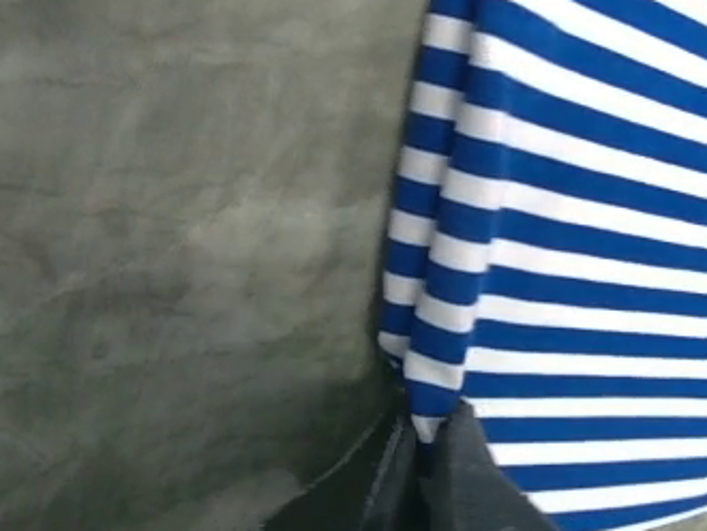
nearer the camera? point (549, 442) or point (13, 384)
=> point (13, 384)
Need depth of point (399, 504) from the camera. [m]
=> 0.093
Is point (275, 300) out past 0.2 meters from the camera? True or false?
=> false
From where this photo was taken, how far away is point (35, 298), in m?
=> 0.109
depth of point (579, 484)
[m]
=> 0.177
